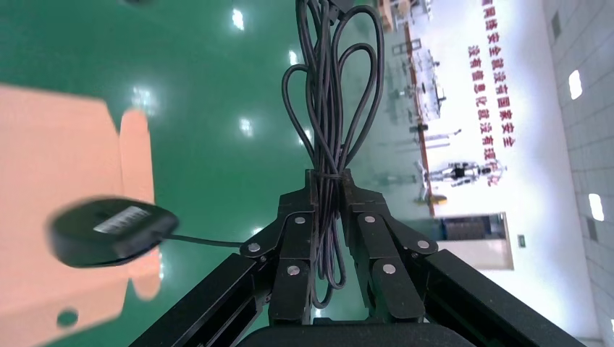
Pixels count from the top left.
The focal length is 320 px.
What's the z-distance of the point at <22, 210> from the camera (cm)? Answer in a sentence.
I'd say 37.3 cm.
What's the z-distance of the point at <66, 178> from the camera (cm)? Answer in a sentence.
I'd say 41.1 cm.
What's the z-distance of the point at <68, 284> from the camera (cm)? Answer in a sentence.
I'd say 40.7 cm.
What's the z-distance of the point at <6, 160> from the camera (cm)? Answer in a sentence.
I'd say 36.4 cm.
What's the z-distance of the point at <31, 276> from the camera (cm)? Answer in a sentence.
I'd say 37.6 cm.
What's the z-distance of the point at <51, 289> from the camera (cm)? Answer in a sentence.
I'd say 39.1 cm.
